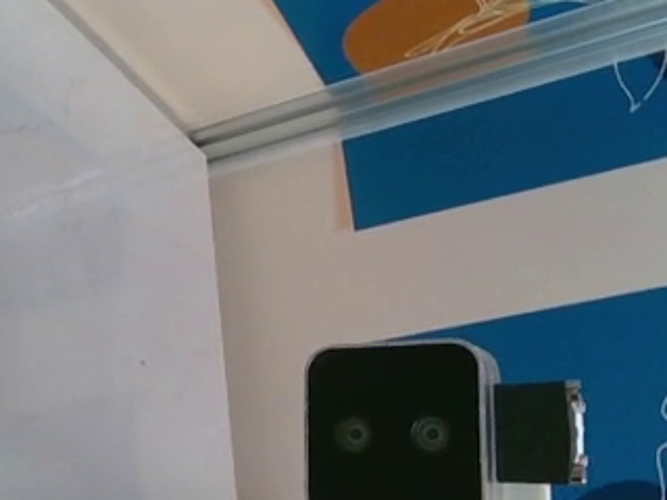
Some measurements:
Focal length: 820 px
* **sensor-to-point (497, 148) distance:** 801 mm.
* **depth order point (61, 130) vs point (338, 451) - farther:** Point (61, 130).
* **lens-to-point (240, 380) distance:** 790 mm.
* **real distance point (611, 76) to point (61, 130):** 498 mm.
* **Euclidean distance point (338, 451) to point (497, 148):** 644 mm.
